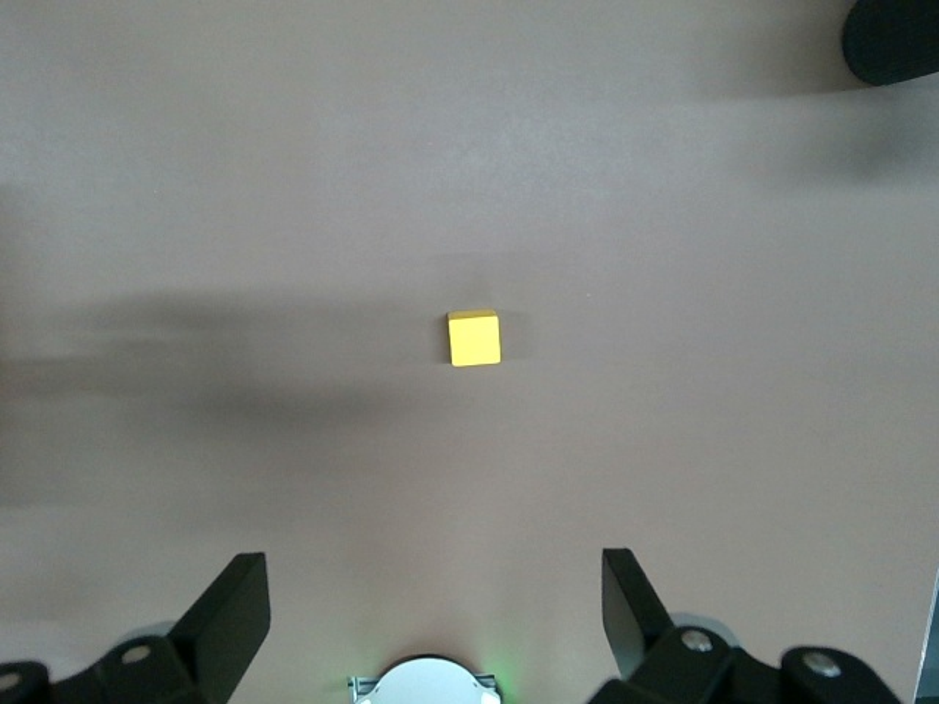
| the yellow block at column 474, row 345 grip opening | 4.9 centimeters |
